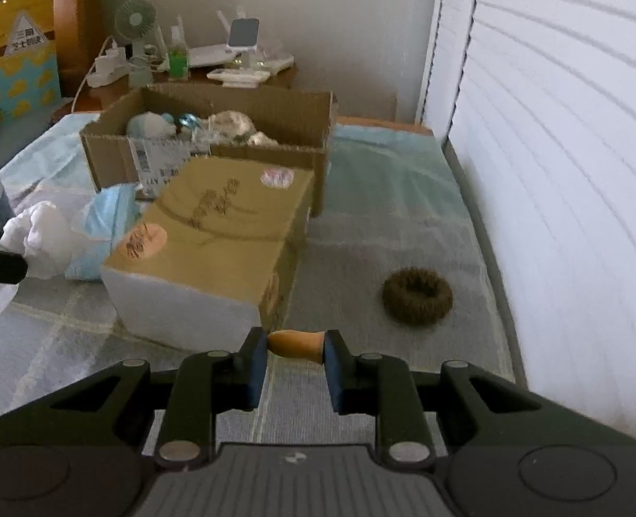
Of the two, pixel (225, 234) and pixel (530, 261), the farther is pixel (530, 261).
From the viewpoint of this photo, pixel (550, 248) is 0.226m away.
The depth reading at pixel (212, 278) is 0.189m.
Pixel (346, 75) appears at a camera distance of 0.948m.
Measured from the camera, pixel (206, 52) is 0.840m away.
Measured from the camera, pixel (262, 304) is 0.188m away.
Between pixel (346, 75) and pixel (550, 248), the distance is 0.866m.
